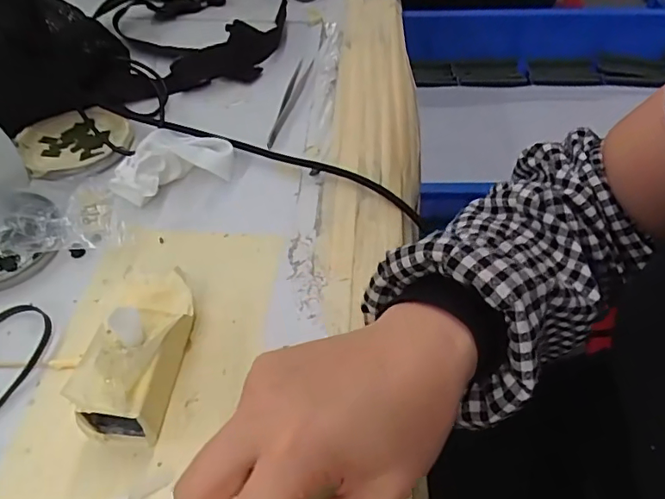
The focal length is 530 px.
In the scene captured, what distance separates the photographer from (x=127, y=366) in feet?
0.82

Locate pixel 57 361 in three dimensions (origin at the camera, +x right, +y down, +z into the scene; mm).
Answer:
(-148, 60, 285)

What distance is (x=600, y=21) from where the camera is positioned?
0.77 meters

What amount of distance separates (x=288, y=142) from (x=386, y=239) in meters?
0.12

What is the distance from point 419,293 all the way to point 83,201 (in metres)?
0.23

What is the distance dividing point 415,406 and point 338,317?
107 mm

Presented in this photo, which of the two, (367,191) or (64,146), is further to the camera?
(64,146)

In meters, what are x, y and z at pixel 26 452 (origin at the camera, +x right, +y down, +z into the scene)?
(-0.147, 0.098, 0.254)

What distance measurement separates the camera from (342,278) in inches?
12.75

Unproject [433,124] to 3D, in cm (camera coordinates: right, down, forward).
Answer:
(13.3, -16.4, 70.3)

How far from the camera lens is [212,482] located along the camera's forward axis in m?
0.19

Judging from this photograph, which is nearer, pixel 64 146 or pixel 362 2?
pixel 64 146

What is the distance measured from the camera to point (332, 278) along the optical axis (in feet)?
1.06

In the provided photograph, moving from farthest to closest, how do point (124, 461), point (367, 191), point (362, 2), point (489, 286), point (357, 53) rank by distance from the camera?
point (362, 2), point (357, 53), point (367, 191), point (124, 461), point (489, 286)

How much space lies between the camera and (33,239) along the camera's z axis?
0.33 metres

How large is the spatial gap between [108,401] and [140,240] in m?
0.13

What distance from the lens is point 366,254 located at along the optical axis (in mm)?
335

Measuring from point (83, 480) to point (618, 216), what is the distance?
32.1cm

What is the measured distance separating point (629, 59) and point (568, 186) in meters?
0.60

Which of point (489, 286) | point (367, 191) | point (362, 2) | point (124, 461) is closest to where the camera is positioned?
point (489, 286)

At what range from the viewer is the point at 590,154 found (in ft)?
1.11

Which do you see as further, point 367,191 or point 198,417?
point 367,191

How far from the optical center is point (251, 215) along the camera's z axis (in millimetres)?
361
